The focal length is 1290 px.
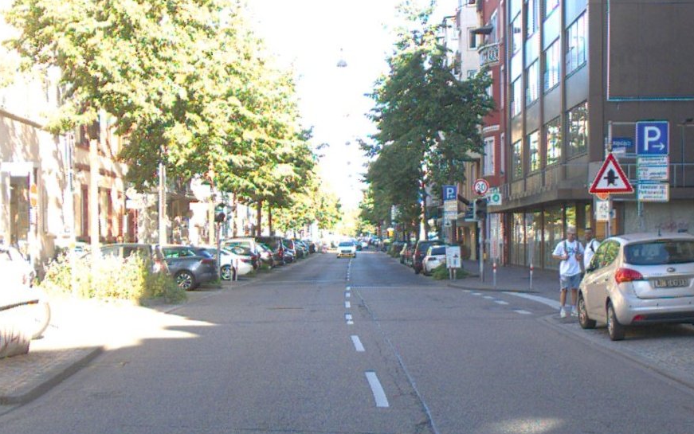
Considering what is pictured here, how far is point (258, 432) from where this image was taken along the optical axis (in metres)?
10.4

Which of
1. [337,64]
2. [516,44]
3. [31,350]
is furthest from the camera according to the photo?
[516,44]

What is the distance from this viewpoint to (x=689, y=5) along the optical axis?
4558 centimetres

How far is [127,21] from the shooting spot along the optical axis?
1296 inches

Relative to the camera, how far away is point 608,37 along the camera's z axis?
150 feet

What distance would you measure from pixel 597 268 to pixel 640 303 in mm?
2657

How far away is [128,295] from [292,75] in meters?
29.7

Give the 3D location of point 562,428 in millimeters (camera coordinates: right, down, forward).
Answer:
(1804, 1691, 10764)

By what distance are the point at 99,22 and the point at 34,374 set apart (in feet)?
71.5

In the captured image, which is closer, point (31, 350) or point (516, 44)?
point (31, 350)

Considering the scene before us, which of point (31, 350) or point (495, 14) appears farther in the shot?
point (495, 14)

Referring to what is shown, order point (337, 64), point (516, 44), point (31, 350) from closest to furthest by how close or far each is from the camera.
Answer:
point (31, 350), point (337, 64), point (516, 44)

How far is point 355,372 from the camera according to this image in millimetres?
14967

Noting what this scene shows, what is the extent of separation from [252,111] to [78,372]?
44.5m

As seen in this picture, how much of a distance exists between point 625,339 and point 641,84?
27126 millimetres

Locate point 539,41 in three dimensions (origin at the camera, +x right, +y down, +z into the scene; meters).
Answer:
(8.60, -7.48, 57.80)

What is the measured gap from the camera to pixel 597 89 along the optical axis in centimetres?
4557

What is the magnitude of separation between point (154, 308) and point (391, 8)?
31283 millimetres

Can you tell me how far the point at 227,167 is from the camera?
6147 centimetres

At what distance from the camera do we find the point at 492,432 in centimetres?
1053

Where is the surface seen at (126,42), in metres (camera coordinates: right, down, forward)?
(-5.64, -4.24, 32.96)

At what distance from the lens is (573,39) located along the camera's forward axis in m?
50.1
